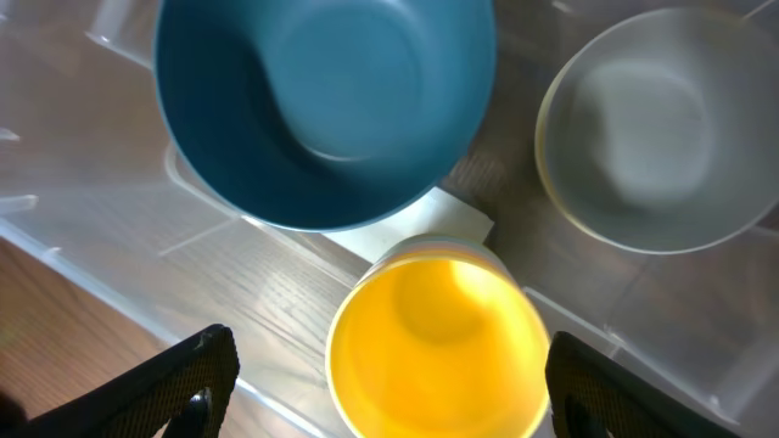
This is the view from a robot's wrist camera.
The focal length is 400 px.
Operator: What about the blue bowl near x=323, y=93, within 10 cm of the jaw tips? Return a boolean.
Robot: false
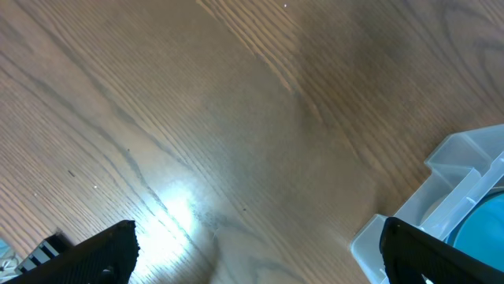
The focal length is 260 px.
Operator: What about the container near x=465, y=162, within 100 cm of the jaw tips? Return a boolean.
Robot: true
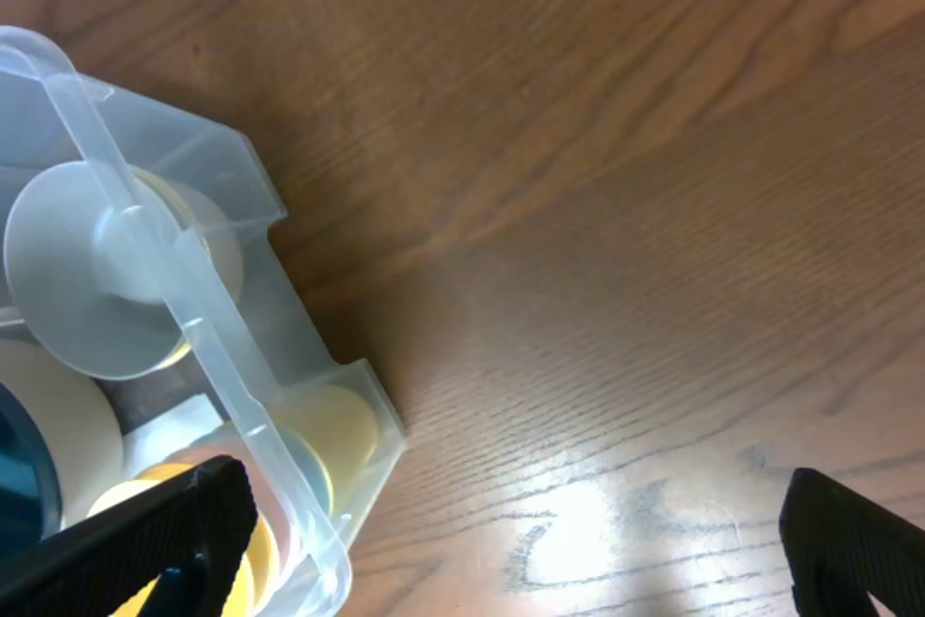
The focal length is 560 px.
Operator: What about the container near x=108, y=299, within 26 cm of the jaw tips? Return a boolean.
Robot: false
